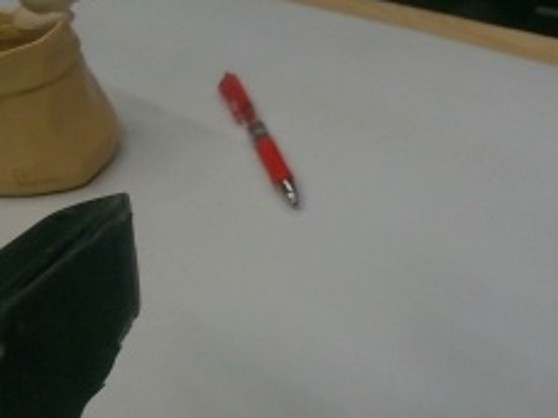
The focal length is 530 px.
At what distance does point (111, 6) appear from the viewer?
51.1 centimetres

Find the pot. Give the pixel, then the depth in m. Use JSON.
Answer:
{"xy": [8, 113], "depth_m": 0.256}

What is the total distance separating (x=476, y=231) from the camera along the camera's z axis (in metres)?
0.243

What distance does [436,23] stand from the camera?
48.2 cm

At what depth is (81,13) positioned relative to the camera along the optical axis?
19.70 inches

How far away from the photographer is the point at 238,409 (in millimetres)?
190

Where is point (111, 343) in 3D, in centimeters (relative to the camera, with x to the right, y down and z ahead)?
(-2.4, 1.9, 8.1)

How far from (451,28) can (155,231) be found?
0.349m

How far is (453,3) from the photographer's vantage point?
6.594 ft

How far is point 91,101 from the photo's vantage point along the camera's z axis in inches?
11.23

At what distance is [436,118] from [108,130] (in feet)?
0.624

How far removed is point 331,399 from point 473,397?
0.050 meters

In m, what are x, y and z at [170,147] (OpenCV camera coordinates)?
(-0.062, -0.036, 0.318)

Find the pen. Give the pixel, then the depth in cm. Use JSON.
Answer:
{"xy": [260, 138], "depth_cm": 30.1}

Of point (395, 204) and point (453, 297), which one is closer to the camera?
point (453, 297)

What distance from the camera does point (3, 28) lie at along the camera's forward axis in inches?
11.48

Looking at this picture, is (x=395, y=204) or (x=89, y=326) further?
(x=395, y=204)

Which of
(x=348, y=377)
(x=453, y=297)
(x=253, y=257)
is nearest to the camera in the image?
(x=348, y=377)

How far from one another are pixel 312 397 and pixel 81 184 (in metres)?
0.172
